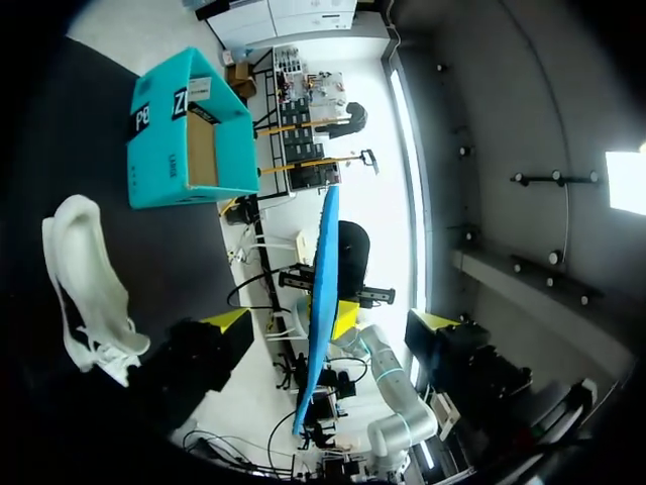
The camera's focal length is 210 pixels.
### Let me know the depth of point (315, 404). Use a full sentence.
The photo places point (315, 404) at a depth of 3.33 meters.

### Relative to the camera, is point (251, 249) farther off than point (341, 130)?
yes

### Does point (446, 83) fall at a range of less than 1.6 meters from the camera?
no

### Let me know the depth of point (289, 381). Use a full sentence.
Measured from the camera, point (289, 381) is 2.89 meters away.

